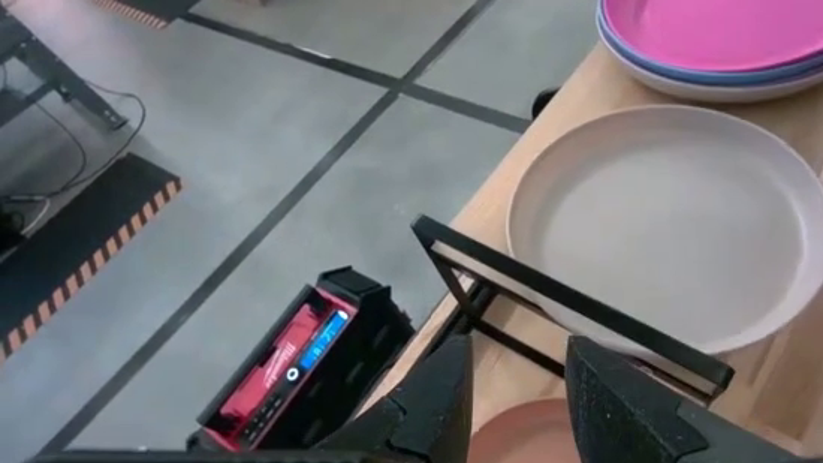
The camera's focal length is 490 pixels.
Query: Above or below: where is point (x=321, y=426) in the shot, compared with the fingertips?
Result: Below.
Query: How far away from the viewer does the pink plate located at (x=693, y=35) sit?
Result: Approx. 14.3 in.
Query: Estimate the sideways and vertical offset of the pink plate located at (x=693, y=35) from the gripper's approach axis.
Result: 5.9 in to the right and 4.0 in up.
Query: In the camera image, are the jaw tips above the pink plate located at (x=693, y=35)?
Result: No.
